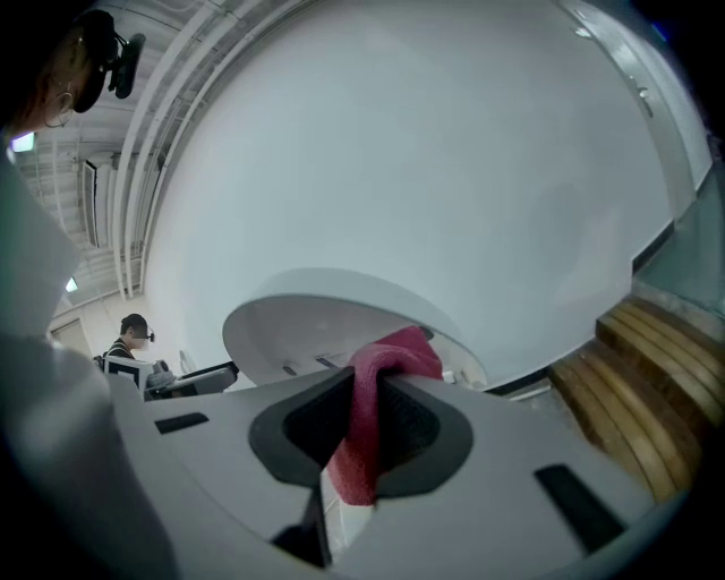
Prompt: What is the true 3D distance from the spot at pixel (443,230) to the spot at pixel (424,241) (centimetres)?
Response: approx. 7.9 cm

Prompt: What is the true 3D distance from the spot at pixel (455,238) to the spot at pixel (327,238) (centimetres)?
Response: approx. 48.5 cm

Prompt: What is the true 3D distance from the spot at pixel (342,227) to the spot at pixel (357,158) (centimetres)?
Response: approx. 27.3 cm

